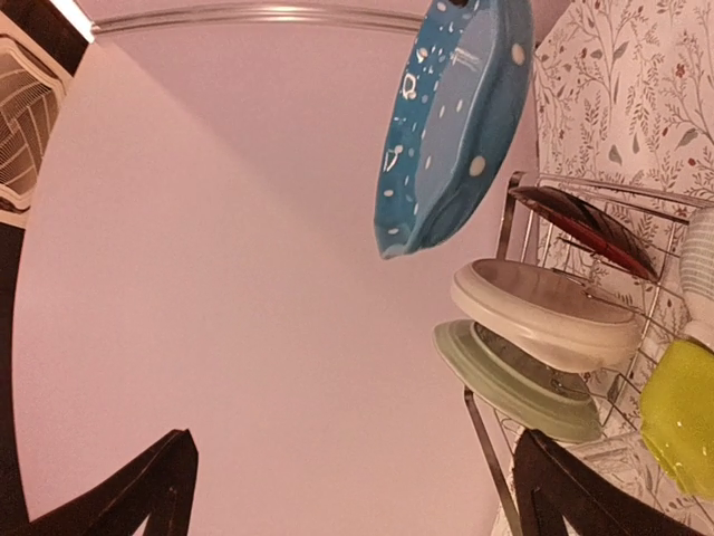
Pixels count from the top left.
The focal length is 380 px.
**Question:** If someone dragged the white plate at 533,306 to the yellow-green bowl at 665,438, would that drag bring the object closer to the camera or farther from it?
**Answer:** Closer.

**Question:** Tell me: right or left, which direction moves the gripper away from the yellow-green bowl at 665,438?
**Answer:** Left.

**Question:** Looking at this image, would you say the rack at 658,214 sits within 200 millimetres of the gripper's fingertips in a direct line?
**Answer:** No.

**Question:** Right or left — which way should the gripper go to back away from the dark red plate at 576,217?
**Answer:** Left.

**Question:** With the white plate at 533,306 as the goal, is the required motion of the rack at 658,214 to the left or to the right in the image?
**Answer:** Left.

**Question:** Image-space vertical direction of the yellow-green bowl at 665,438 relative to the white plate at 533,306: up or down?
**Answer:** Down.

